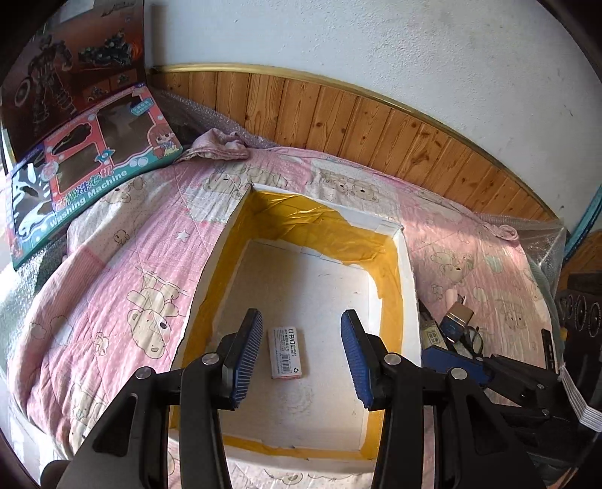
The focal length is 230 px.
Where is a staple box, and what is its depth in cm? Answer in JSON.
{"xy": [286, 353], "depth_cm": 27.5}
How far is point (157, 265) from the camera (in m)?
0.324
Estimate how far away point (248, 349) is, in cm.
9.0
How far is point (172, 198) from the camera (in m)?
0.417
